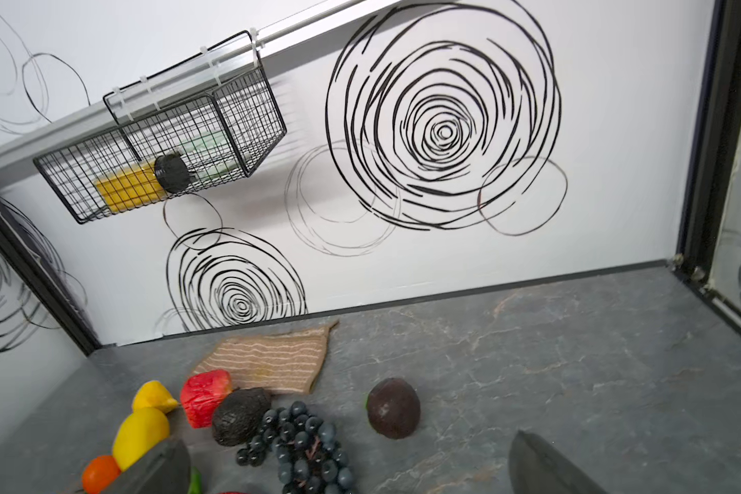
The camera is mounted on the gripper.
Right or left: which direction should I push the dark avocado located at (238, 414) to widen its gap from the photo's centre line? Left.
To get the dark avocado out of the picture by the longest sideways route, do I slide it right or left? Right.
